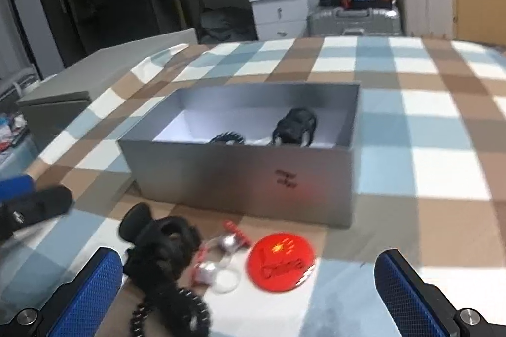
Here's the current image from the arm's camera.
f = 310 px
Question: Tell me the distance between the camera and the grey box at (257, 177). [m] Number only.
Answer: 0.196

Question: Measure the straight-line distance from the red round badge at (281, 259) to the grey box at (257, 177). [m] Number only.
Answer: 0.055

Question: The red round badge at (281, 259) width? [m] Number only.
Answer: 0.042

